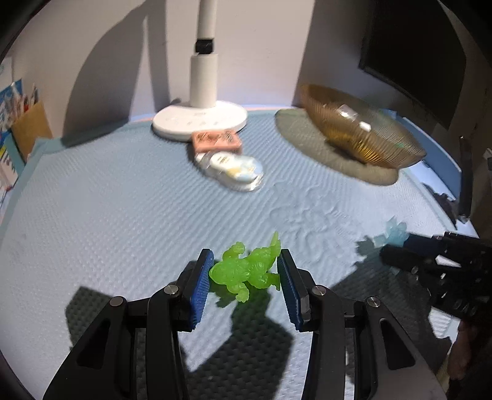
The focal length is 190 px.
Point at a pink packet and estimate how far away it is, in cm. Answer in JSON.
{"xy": [217, 142], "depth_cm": 21.0}
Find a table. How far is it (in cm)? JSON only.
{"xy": [123, 200], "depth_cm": 16.4}
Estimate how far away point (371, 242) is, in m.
0.158
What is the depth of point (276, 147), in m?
0.253
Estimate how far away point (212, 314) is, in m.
0.109
